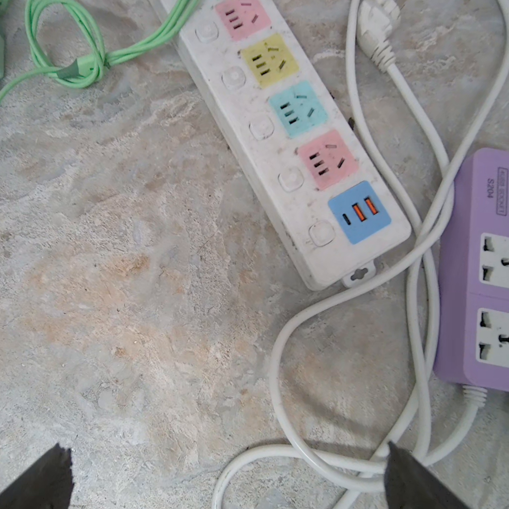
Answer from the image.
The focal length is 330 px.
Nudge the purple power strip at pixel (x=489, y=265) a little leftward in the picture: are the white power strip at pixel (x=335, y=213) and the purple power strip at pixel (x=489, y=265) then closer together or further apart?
Closer together.

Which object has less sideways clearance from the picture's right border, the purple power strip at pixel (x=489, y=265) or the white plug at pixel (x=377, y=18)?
The purple power strip.

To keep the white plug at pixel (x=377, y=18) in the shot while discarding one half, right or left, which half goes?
Left.

